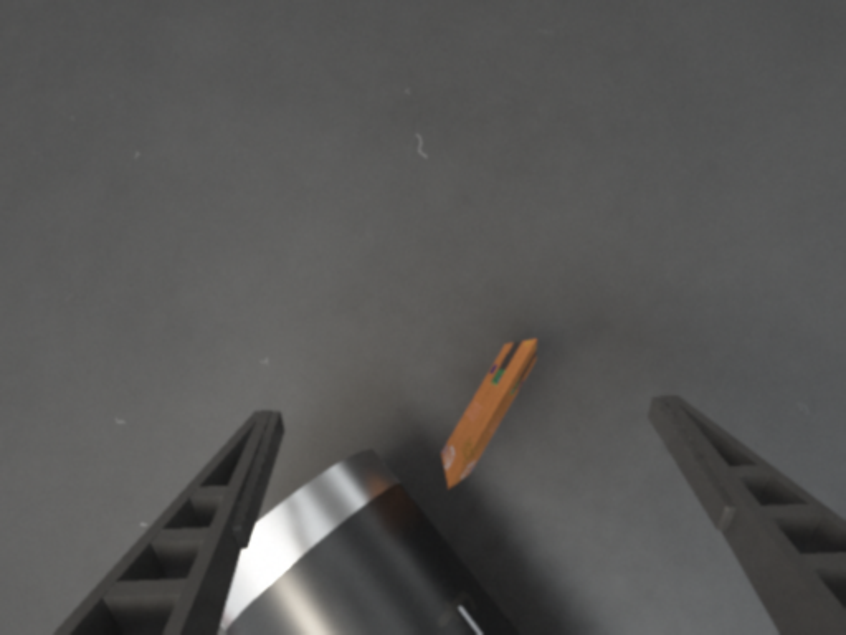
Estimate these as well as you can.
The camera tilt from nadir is 17 degrees.
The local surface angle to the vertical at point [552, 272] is 90 degrees.
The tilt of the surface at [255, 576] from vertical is 86 degrees.
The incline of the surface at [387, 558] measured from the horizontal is 49 degrees.
